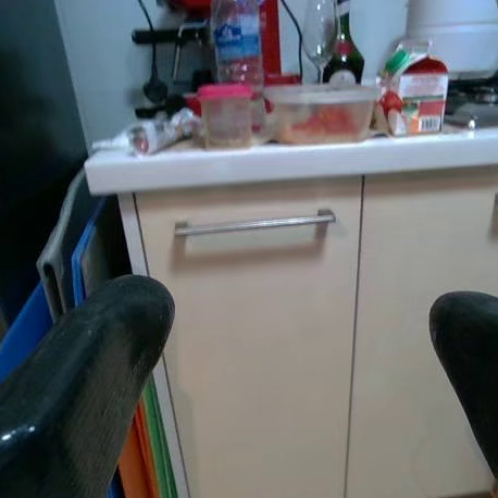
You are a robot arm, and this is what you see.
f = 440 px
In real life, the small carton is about 0.114 metres long.
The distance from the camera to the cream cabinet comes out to 0.664 metres.
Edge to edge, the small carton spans 0.079 metres.
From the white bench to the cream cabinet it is 0.316 metres.
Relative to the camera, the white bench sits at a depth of 0.530 metres.
